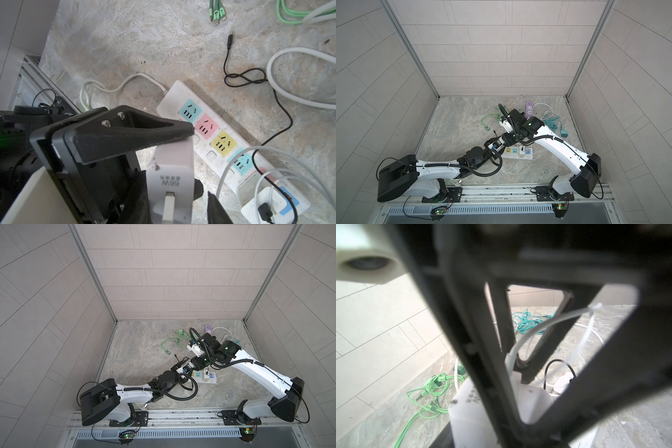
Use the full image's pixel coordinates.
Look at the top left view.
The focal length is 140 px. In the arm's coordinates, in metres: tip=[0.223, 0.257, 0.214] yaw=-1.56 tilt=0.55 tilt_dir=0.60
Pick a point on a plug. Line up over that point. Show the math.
Plug: pixel (171, 162)
Where the gripper would land: (177, 203)
Gap right in the picture ≈ 0.002 m
Gap up in the picture ≈ 0.031 m
Picture right, in the arm's axes = (cos(yaw), sin(yaw)) = (cos(-1.56), sin(-1.56)) = (0.011, -1.000)
Picture up, in the arm's axes = (-sin(yaw), cos(yaw)) = (1.000, 0.011)
Move = gap right × picture right + gap up × picture up = 0.002 × (0.011, -1.000) + 0.031 × (1.000, 0.011) = (0.031, -0.002) m
Goal = tip + move = (0.223, 0.257) + (0.031, -0.002) = (0.254, 0.255) m
Length of the move = √(0.031² + (-0.002)²) = 0.031 m
Already lined up (within 0.02 m)? 0.031 ≥ 0.02, so no
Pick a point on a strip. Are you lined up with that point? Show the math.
Strip: pixel (171, 93)
Where the gripper would land: (177, 203)
Gap right in the picture ≈ -0.072 m
Gap up in the picture ≈ 0.109 m
Picture right, in the arm's axes = (cos(yaw), sin(yaw)) = (cos(-1.56), sin(-1.56)) = (0.011, -1.000)
Picture up, in the arm's axes = (-sin(yaw), cos(yaw)) = (1.000, 0.011)
Move = gap right × picture right + gap up × picture up = -0.072 × (0.011, -1.000) + 0.109 × (1.000, 0.011) = (0.108, 0.073) m
Goal = tip + move = (0.223, 0.257) + (0.108, 0.073) = (0.331, 0.330) m
Length of the move = √(0.108² + 0.073²) = 0.130 m
Lined up (within 0.02 m)? 0.130 ≥ 0.02, so no
